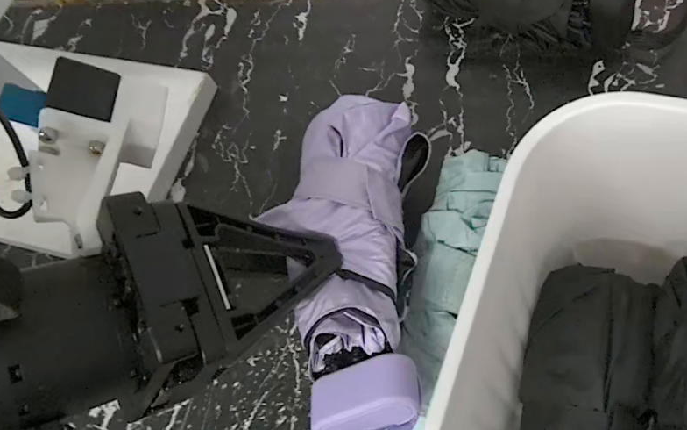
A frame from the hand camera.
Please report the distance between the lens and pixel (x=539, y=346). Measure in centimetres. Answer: It's about 28.1 centimetres away.
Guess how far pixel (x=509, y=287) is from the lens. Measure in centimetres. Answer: 24.6 centimetres from the camera.
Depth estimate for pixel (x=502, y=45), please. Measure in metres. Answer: That's 0.434 metres.
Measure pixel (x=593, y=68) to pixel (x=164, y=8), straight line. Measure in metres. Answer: Roughly 0.367 metres.
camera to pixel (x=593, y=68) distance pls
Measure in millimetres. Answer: It's 400 millimetres away.
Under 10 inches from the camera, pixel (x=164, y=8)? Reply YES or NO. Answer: NO
